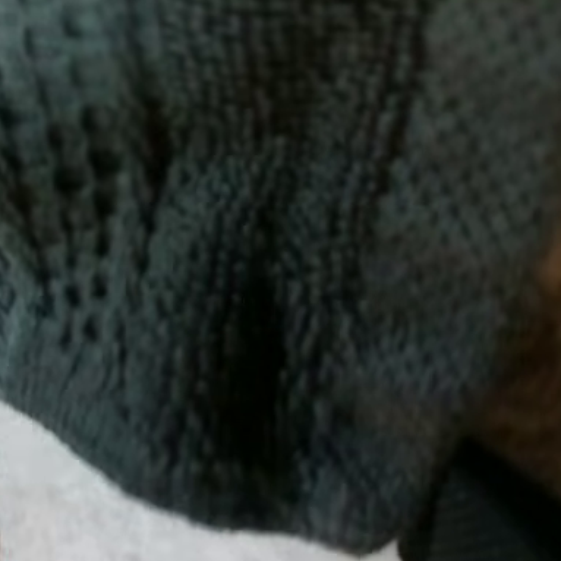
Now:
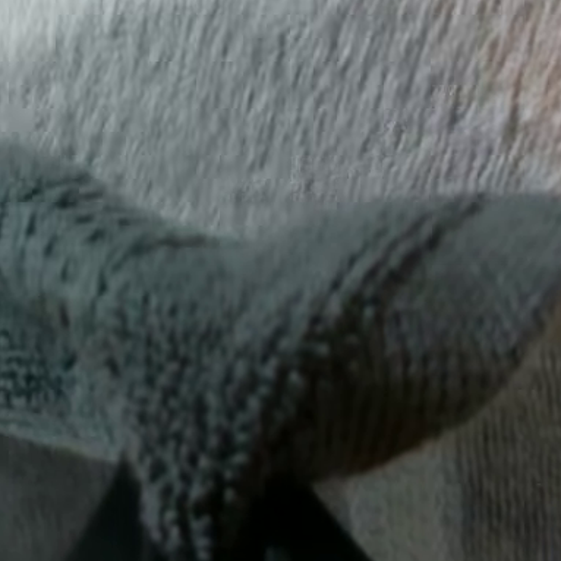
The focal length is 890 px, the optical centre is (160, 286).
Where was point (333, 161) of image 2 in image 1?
out of view
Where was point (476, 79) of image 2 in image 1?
out of view
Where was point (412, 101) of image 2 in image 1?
out of view
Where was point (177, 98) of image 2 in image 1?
out of view
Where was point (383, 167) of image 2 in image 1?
out of view
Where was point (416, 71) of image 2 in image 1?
out of view
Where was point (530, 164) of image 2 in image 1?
out of view
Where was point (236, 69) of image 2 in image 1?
out of view
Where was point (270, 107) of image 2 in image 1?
out of view
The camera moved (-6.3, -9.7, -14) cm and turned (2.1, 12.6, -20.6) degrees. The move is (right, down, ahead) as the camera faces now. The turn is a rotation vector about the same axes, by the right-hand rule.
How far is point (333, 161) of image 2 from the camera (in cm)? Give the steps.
Same point in image 1: out of view, so can't triangulate
Depth ≈ 22.8 cm
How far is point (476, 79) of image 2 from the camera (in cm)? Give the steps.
Same point in image 1: out of view, so can't triangulate
Depth ≈ 20.7 cm
